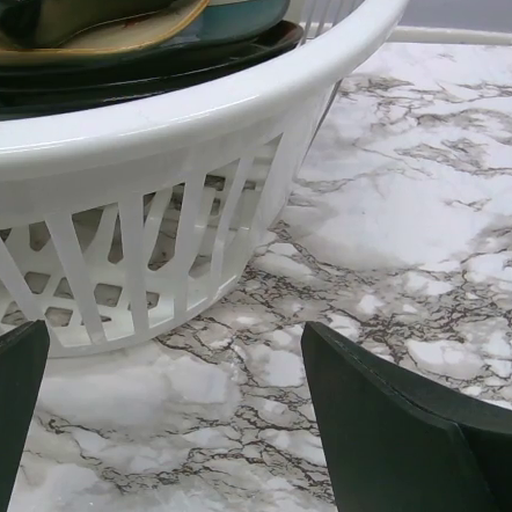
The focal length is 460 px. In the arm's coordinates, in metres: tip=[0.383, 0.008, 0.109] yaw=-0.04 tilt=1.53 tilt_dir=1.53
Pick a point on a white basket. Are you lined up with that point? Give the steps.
White basket: pixel (104, 224)
Going straight down, the gripper lands at: (178, 430)
Gap right in the image: about -0.047 m
Gap up in the image: about 0.118 m
Image right, in the arm's axes = (cos(yaw), sin(yaw)) = (cos(-0.04), sin(-0.04)) = (0.999, -0.040)
Image up, in the arm's axes = (-sin(yaw), cos(yaw)) = (0.040, 0.999)
Move = gap right * image right + gap up * image up = -0.047 * (0.999, -0.040) + 0.118 * (0.040, 0.999) = (-0.042, 0.120) m
Target = tip + move = (0.383, 0.008) + (-0.042, 0.120) = (0.341, 0.128) m
Length of the move = sqrt((-0.042)^2 + 0.120^2) = 0.127 m
Lined up (within 0.02 m)? 0.127 >= 0.02, so no
